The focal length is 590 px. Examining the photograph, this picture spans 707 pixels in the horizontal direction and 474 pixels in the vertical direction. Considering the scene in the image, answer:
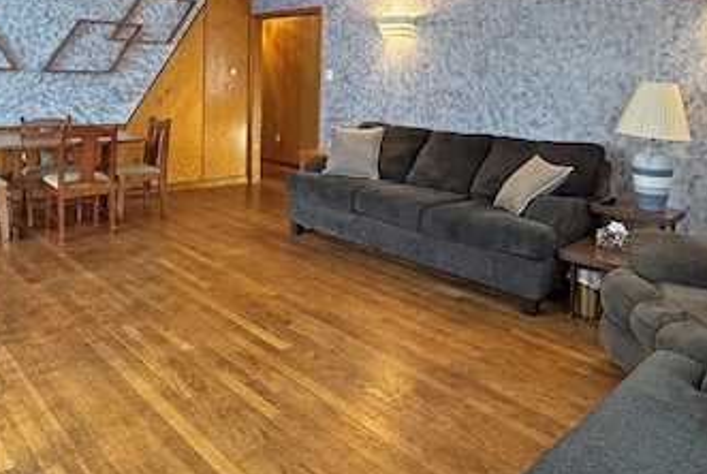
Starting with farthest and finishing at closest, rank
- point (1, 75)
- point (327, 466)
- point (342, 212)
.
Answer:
point (1, 75), point (342, 212), point (327, 466)

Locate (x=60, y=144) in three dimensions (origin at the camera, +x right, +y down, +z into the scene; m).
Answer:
(-2.24, -0.74, 4.55)

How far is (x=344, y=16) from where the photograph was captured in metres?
5.86

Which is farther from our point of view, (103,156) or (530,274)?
(103,156)

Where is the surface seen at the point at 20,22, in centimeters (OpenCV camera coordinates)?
(-310, -203, 539)

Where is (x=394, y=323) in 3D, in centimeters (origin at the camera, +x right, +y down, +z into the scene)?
(23, 45, 331)

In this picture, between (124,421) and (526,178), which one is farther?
(526,178)

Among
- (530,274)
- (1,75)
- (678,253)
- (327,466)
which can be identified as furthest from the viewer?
(1,75)

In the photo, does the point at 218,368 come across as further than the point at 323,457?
Yes

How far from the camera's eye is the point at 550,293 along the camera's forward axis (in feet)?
11.8

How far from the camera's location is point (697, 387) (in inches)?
68.4

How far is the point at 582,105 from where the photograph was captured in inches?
160

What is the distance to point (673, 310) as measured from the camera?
2.25 meters

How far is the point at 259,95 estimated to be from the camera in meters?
7.45

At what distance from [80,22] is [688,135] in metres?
5.53

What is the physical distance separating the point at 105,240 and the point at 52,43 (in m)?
2.32

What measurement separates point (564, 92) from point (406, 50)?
1677 mm

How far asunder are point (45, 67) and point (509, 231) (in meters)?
4.79

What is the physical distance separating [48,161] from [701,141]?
17.5ft

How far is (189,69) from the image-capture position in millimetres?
6722

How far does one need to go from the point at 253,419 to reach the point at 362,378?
533 mm

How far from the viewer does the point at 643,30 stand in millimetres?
3648

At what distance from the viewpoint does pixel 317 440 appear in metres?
2.28
